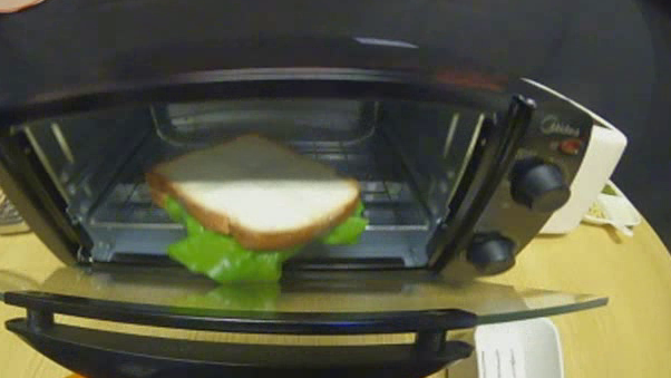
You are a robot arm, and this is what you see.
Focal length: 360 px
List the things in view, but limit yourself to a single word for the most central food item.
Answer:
Sandwich
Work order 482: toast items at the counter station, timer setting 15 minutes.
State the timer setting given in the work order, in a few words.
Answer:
15 minutes
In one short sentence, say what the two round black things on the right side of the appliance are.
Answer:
They are control knobs.
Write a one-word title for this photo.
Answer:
Lunchtime
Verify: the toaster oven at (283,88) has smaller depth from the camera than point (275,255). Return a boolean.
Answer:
true
